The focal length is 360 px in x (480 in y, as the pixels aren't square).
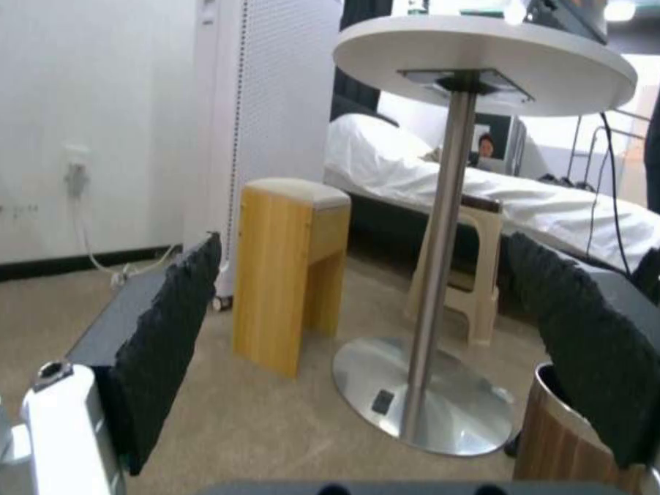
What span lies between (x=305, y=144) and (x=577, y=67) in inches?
39.71

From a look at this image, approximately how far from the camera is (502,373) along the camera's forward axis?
1.31m

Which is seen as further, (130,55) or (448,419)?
(130,55)

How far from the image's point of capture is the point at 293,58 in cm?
136.4

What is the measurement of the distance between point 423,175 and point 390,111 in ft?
5.36

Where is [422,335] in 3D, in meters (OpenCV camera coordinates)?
(0.281, 0.199, 1.073)

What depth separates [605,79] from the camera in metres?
0.73

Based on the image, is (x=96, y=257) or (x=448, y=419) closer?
(x=448, y=419)

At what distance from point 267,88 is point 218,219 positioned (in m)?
0.40

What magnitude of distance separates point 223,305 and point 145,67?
87.0cm

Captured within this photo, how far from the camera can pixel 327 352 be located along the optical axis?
1228mm

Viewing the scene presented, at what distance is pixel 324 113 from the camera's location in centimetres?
156.3

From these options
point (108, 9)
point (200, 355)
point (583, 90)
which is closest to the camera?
point (583, 90)

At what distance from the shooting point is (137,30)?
1.50 m

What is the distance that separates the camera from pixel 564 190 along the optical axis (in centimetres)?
173.1

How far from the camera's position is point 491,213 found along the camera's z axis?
1.50m

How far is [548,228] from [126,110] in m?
2.01

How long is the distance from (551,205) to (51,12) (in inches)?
86.33

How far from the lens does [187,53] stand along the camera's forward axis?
169.3 centimetres

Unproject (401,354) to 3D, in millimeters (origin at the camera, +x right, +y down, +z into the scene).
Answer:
(257, 288, 1277)

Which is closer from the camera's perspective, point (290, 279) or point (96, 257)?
point (290, 279)

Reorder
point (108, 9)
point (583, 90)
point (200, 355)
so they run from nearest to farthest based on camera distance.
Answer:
point (583, 90) → point (200, 355) → point (108, 9)

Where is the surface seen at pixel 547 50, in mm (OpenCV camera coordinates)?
(419, -284, 669)
